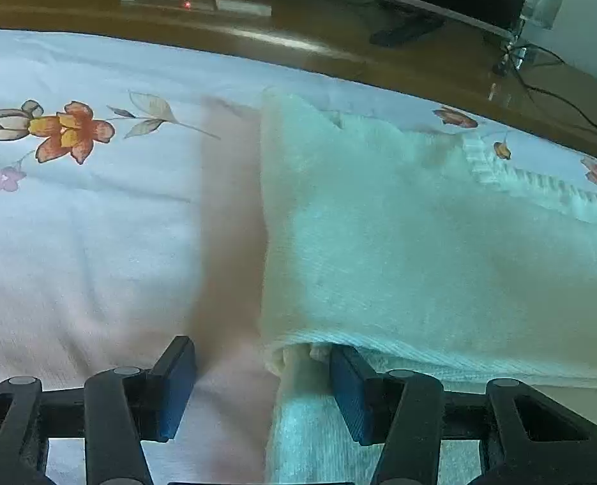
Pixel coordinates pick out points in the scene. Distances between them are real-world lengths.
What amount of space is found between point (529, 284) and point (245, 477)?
0.515 feet

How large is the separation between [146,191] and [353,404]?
134 mm

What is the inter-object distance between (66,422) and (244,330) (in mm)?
80

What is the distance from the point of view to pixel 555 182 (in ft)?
0.972

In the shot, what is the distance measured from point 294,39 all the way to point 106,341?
0.595 m

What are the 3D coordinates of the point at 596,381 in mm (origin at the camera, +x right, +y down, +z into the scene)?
(132, 60, 175)

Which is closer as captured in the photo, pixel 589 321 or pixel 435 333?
pixel 435 333

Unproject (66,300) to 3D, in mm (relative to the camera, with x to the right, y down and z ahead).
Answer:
(-81, 21, 154)

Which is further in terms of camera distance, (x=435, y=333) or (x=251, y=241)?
(x=251, y=241)

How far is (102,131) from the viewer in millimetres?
230

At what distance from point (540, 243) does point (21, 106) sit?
11.72 inches

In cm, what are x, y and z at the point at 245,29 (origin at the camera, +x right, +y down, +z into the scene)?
(-7.4, -31.2, 65.1)

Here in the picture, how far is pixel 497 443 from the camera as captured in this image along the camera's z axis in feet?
0.249

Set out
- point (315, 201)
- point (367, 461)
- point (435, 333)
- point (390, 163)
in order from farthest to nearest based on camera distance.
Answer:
point (390, 163) > point (315, 201) > point (435, 333) > point (367, 461)

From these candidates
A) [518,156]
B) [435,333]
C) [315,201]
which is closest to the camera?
[435,333]

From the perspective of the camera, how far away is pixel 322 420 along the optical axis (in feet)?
0.441

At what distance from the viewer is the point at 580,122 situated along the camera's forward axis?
0.661 metres

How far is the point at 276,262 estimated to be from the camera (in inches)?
6.57

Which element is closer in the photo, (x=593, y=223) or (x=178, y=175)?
(x=178, y=175)

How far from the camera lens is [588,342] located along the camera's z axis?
18.8cm

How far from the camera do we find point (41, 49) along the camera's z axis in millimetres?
288

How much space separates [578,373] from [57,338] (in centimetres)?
20.3

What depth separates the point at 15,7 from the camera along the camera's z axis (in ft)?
2.079
